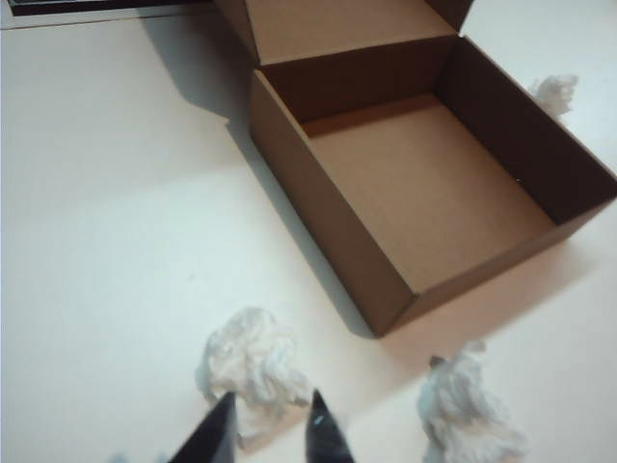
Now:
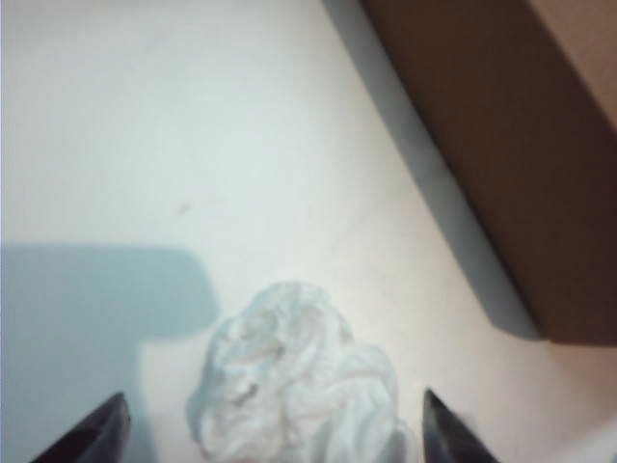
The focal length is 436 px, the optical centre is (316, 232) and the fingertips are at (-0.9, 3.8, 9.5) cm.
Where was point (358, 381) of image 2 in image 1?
[278, 339]
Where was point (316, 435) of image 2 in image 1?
[261, 362]
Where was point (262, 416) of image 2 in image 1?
[235, 359]
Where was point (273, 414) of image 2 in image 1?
[241, 357]
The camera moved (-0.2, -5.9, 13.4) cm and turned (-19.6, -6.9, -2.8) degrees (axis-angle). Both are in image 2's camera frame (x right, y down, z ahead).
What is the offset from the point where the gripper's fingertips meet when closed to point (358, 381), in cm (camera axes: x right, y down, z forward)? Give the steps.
In image 1: (278, 339)
Lens distortion: small
Corrected for the turn = (278, 339) rotated by (19.6, 6.9, 2.8) degrees = (330, 187)
Parallax in y = 187 - 381 = -194 px
Pixels from centre = 187 - 232 = -45 px
Depth = (focal length * move down - pixels from centre * move ahead) / parallax = (436 * (-5.9) - (-45) * 13.4) / (-194) = (-2572.4 - (-603)) / (-194) = -1969.4 / (-194) = 10.2 cm
Right of the camera = (x - centre x) * depth / focal length = (358 - 316) * 10.2 / 436 = 1.0 cm
Down from the camera = (y - centre y) * depth / focal length = (381 - 232) * 10.2 / 436 = 3.5 cm
Offset = (right, down, depth) - fingertips = (1.0, 3.5, 10.2) - (-0.9, 3.8, 9.5) = (1.9, -0.3, 0.7) cm
Would closing now pinch that exact spot? maybe
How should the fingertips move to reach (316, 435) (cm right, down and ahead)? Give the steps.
In image 1: (261, 362)
Lens distortion: small
Corrected for the turn = (261, 362) rotated by (19.6, 6.9, 2.8) degrees = (313, 207)
Parallax in y = 207 - 435 = -228 px
Pixels from centre = 207 - 232 = -25 px
Depth = (focal length * move down - pixels from centre * move ahead) / parallax = (436 * (-5.9) - (-25) * 13.4) / (-228) = (-2572.4 - (-335)) / (-228) = -2237.4 / (-228) = 9.8 cm
Right of the camera = (x - centre x) * depth / focal length = (316 - 316) * 9.8 / 436 = 0.0 cm
Down from the camera = (y - centre y) * depth / focal length = (435 - 232) * 9.8 / 436 = 4.6 cm
Offset = (right, down, depth) - fingertips = (0.0, 4.6, 9.8) - (-0.9, 3.8, 9.5) = (0.9, 0.8, 0.3) cm
Would closing now pinch that exact spot? yes
